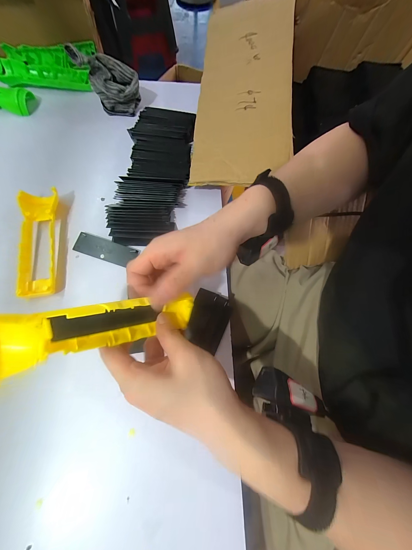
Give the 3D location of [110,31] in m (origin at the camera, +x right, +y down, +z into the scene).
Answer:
(-0.441, -1.121, 0.981)

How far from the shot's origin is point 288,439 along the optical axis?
0.172 metres

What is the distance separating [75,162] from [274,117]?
0.338 meters

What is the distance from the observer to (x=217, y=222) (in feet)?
0.693

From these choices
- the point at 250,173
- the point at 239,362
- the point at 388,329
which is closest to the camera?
the point at 388,329

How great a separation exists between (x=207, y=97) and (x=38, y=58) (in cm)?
40.0

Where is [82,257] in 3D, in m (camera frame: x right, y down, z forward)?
(-0.180, -0.026, 0.311)

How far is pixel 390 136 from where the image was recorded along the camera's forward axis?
0.214 metres

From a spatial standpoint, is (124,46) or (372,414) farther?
(124,46)

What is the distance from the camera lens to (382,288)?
205 mm

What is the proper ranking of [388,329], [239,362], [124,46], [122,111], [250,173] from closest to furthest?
[388,329], [250,173], [239,362], [122,111], [124,46]

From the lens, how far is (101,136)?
1.258ft

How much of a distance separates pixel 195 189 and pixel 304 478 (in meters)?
0.367

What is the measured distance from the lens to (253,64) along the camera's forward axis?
1.132 ft

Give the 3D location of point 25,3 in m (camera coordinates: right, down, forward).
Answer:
(-0.336, -0.507, 0.397)

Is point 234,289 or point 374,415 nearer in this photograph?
point 374,415

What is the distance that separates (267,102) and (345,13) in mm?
304

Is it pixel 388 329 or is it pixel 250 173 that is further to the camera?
pixel 250 173

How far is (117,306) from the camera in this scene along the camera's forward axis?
17.5 cm

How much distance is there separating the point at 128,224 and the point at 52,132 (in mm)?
249

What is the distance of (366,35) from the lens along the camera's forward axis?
45.3 cm

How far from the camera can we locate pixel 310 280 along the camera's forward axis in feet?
1.032

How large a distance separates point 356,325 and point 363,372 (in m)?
0.047
